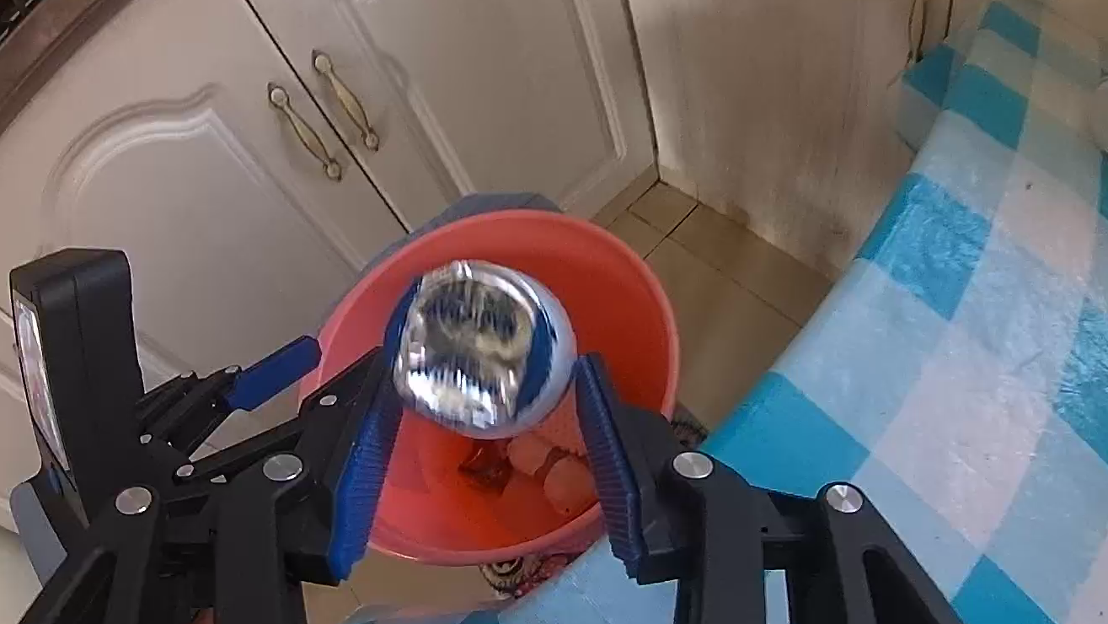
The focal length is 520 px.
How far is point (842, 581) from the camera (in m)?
0.05
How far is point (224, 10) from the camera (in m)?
0.38
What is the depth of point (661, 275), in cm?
83.9
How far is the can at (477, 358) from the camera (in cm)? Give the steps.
True size: about 3.6 cm
Edge pixels: (446, 427), (517, 271)
Size in pixels = sqrt((517 - 446)^2 + (427 - 271)^2) = 171 px
Distance = focal length * true size / size in pixels = 520 * 3.6 / 171 = 10.9 cm
